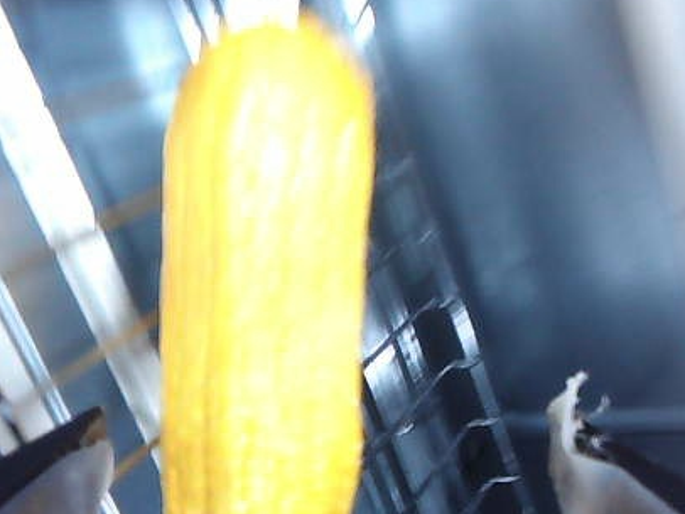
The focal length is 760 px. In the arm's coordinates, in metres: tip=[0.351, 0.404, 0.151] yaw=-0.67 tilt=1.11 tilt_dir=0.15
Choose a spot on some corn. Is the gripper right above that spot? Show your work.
Corn: pixel (267, 337)
Where the gripper would land: (192, 443)
Gap right in the picture ≈ 0.003 m
Gap up in the picture ≈ 0.020 m
Picture right, in the arm's axes = (cos(yaw), sin(yaw)) = (cos(-0.67), sin(-0.67)) = (0.784, -0.621)
Picture up, in the arm's axes = (-sin(yaw), cos(yaw)) = (0.621, 0.784)
Move = gap right × picture right + gap up × picture up = 0.003 × (0.784, -0.621) + 0.020 × (0.621, 0.784) = (0.015, 0.014) m
Goal = tip + move = (0.351, 0.404) + (0.015, 0.014) = (0.366, 0.418) m
Length of the move = √(0.015² + 0.014²) = 0.021 m
Lined up (within 0.02 m)? 0.021 ≥ 0.02, so no
